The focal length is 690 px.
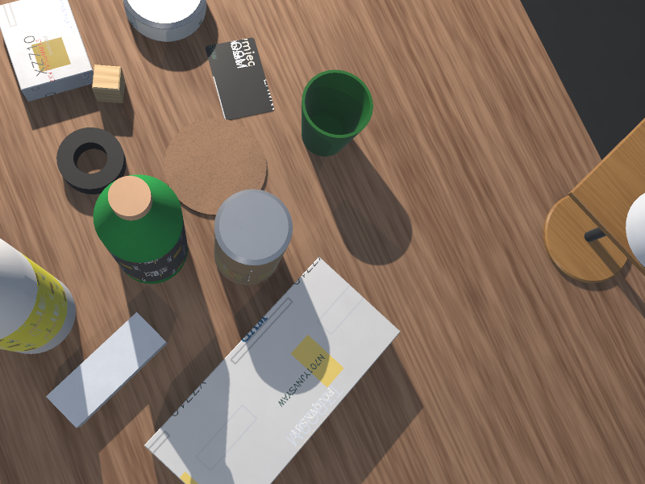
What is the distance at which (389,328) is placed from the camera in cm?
65.3

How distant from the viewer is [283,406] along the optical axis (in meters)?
0.623

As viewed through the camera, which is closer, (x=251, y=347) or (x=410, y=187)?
(x=251, y=347)

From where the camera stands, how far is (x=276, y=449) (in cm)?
61.5

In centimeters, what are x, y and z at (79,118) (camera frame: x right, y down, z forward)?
(-24.6, -12.4, 70.0)

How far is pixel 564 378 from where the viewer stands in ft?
2.369

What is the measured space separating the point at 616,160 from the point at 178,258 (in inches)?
15.57

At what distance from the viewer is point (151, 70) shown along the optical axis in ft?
2.369

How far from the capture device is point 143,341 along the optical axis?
0.642 metres

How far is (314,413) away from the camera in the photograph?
2.055 ft

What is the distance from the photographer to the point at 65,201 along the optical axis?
2.233ft

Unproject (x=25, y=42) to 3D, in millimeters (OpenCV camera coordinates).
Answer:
(-291, -196, 678)

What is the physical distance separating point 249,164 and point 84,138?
6.44 inches

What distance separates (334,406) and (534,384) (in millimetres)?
224

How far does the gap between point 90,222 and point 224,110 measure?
178 mm

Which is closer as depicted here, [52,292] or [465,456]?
[52,292]

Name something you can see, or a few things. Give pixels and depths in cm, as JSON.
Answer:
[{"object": "can", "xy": [251, 235], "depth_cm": 57.8}, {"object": "cup", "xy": [334, 111], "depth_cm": 72.8}, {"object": "bottle", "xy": [142, 227], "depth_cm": 52.1}]

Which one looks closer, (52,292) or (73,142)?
(52,292)
